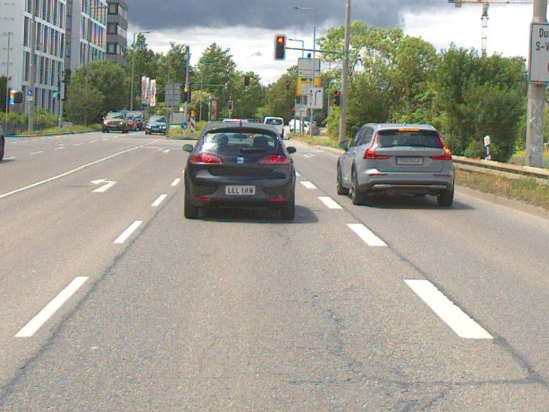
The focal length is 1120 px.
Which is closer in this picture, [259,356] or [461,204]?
[259,356]

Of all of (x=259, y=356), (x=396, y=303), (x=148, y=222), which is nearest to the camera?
(x=259, y=356)

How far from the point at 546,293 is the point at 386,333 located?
2.68m

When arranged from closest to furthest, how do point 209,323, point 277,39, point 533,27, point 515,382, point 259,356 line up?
point 515,382, point 259,356, point 209,323, point 533,27, point 277,39

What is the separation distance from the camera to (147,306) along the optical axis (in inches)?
370

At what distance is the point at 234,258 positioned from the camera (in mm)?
12692

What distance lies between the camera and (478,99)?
28981 mm

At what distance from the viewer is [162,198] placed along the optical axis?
22086mm

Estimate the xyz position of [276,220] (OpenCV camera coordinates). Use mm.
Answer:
(37, 211, 17487)

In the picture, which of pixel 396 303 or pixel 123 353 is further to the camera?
pixel 396 303

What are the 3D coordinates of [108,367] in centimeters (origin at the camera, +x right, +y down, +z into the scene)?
(-103, 95, 709)

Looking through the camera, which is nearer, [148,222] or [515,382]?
[515,382]

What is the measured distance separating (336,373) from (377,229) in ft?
30.2

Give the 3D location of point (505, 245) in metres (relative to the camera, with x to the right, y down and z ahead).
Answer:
(2.94, 0.48, 14.30)

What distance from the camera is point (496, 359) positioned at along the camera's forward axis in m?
7.47

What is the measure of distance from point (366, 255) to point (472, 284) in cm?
243

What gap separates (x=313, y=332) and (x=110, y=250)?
5411 mm

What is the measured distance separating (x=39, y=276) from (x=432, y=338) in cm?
443

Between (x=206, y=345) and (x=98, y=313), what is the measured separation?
1.55 metres

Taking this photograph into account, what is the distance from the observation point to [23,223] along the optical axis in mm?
16353

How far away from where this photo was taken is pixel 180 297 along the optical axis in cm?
986

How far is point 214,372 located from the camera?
6.98 meters

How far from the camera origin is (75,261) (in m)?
12.2
